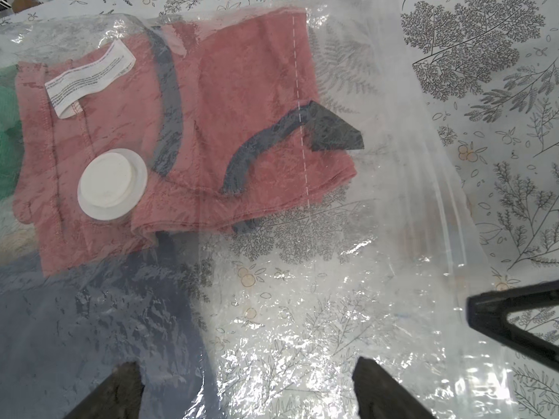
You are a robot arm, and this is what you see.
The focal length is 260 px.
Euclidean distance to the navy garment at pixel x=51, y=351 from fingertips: 185 millimeters.
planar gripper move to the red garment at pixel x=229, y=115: 11 millimeters left, then 69 millimeters up.
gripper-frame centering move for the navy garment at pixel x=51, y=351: 148 millimeters left, then 82 millimeters down.
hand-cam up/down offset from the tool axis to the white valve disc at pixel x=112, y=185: 30 millimeters up.
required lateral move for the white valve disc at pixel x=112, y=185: Left.
